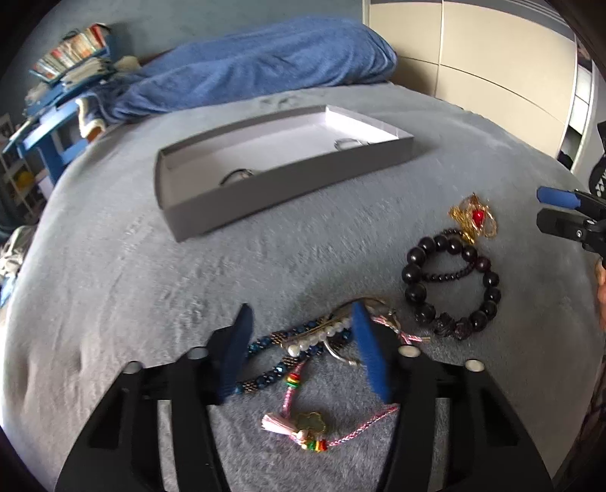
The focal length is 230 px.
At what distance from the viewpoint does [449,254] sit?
0.162 metres

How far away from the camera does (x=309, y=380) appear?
0.110 m

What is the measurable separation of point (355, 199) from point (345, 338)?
135mm

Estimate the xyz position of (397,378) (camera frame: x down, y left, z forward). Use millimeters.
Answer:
(44, -32, 66)

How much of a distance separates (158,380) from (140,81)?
3.640ft

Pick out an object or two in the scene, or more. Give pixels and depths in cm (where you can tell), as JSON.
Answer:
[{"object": "dark bead bracelet", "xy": [450, 284]}, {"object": "grey tray", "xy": [279, 181], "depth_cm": 19.1}, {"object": "pink cord", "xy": [341, 439]}, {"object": "tangled bracelets", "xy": [303, 345]}, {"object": "grey bed", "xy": [114, 284], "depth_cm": 15.4}]

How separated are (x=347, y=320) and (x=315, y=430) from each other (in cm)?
6.3

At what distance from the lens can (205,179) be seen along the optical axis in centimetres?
25.5

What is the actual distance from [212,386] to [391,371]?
6.0 cm

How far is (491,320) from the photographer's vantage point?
118mm

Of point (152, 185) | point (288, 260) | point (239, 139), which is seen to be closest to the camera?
point (288, 260)

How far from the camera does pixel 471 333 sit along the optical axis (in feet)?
0.377

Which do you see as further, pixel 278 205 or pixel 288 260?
pixel 278 205

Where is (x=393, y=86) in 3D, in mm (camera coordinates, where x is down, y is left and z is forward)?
(-717, -395, 785)

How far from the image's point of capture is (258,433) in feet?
0.293

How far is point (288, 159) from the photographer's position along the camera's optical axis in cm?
27.6

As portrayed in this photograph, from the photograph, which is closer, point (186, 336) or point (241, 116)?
point (186, 336)

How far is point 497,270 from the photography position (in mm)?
147
